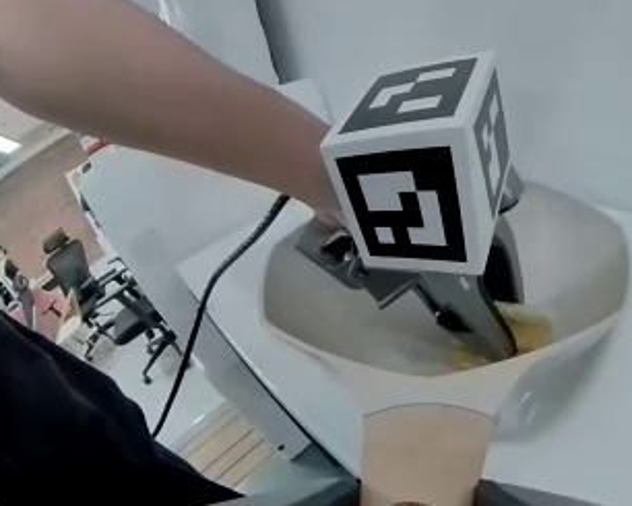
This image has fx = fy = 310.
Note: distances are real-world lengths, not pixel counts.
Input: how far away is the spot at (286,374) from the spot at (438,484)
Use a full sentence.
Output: The spot at (286,374) lies at a distance from the spot at (438,484) of about 183mm.
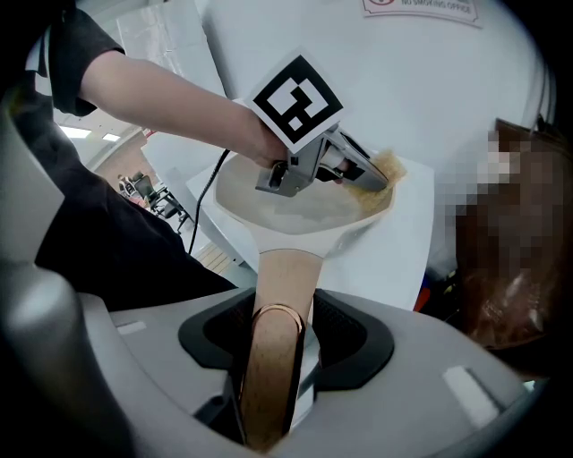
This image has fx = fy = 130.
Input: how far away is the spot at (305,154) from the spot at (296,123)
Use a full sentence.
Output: The spot at (305,154) lies at a distance from the spot at (296,123) of about 30mm.
